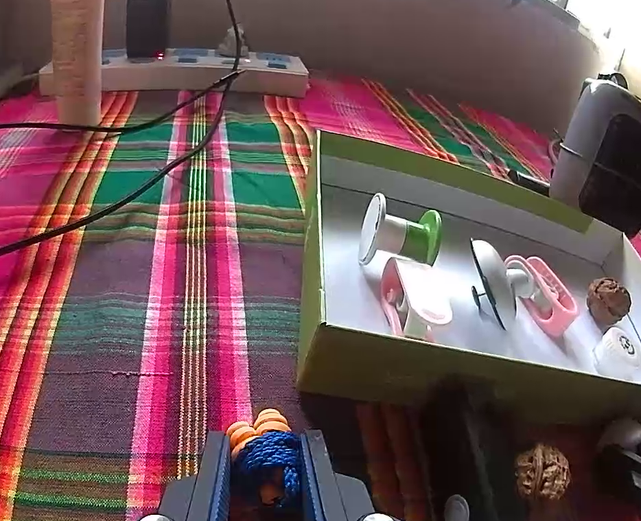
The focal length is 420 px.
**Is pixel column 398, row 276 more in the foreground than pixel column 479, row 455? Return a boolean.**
False

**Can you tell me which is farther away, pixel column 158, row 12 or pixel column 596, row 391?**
Pixel column 158, row 12

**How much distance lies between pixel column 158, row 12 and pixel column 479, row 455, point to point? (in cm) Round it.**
41 centimeters

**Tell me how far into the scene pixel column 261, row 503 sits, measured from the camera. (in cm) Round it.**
10 centimeters

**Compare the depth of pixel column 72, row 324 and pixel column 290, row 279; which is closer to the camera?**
Pixel column 72, row 324

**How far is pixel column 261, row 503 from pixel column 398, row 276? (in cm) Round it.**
11 centimeters

